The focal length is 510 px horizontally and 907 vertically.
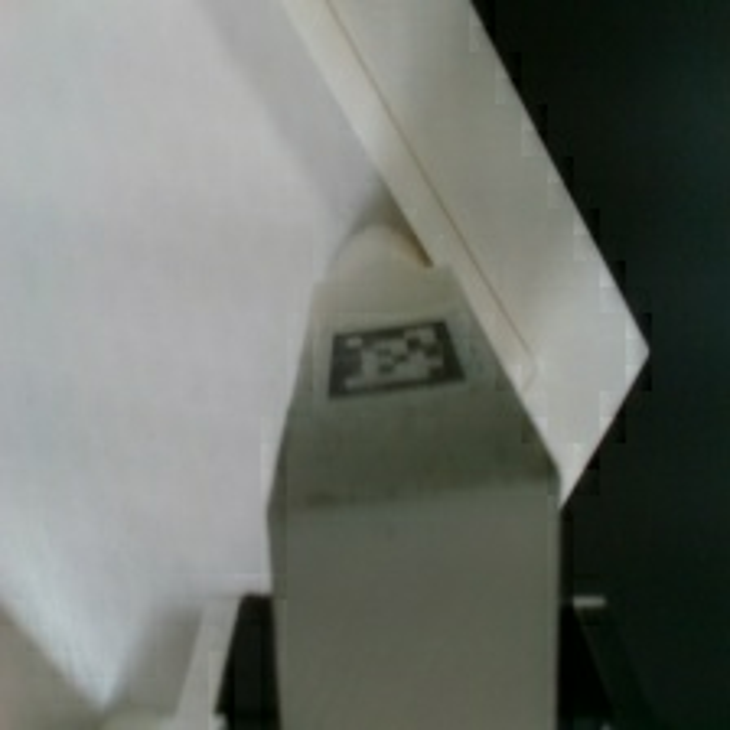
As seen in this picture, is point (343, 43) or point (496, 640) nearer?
point (496, 640)

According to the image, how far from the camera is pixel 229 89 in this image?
0.431 feet

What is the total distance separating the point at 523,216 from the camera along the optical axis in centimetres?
11.7

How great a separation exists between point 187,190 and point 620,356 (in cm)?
11.2

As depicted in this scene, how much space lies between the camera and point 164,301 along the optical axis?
0.140 m

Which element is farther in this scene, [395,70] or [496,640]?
[395,70]

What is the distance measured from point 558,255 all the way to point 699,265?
0.203 feet

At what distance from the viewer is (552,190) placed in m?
0.116

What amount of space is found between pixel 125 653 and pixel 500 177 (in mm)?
136

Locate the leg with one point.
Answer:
(408, 490)

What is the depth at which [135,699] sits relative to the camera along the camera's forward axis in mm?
163

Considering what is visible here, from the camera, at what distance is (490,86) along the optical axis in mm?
111

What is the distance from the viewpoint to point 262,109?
0.133 m

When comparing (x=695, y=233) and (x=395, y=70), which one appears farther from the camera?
(x=695, y=233)

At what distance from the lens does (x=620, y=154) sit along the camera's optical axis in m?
0.144

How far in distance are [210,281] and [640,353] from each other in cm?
11.1

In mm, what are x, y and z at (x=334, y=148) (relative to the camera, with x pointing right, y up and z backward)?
(-10, 31, -136)

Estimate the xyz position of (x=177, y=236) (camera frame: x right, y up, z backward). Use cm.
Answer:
(-5.1, 1.8, -13.7)
